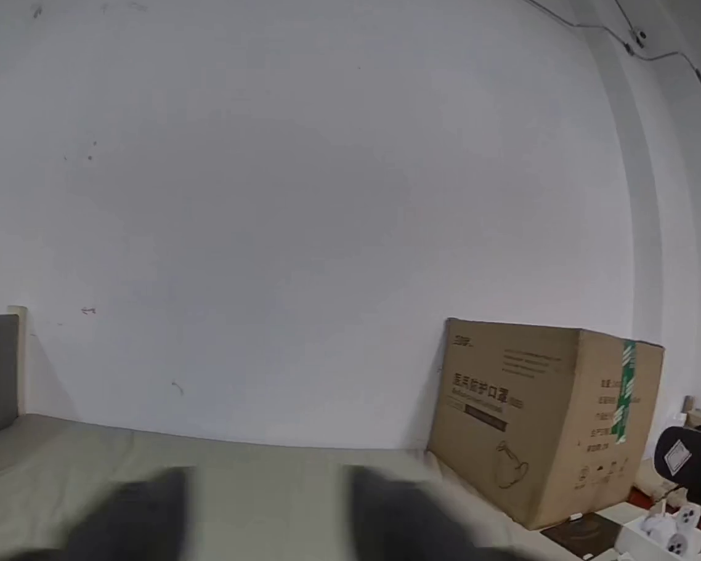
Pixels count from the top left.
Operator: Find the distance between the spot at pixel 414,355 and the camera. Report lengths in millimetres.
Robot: 1245 mm.
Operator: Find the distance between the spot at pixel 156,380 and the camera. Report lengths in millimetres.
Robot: 966 mm.
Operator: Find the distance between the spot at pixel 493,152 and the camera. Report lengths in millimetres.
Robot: 1435 mm.
